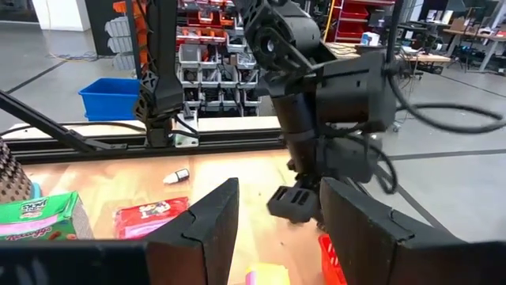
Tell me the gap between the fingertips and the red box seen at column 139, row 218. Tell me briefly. Close to 7.5 inches.
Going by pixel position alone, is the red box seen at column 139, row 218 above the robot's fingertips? No.
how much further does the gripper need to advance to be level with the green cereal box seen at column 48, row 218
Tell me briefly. 4.3 inches forward.
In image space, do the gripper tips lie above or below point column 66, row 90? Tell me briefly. The gripper tips appear below point column 66, row 90 in the frame.
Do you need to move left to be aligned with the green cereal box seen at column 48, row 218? yes
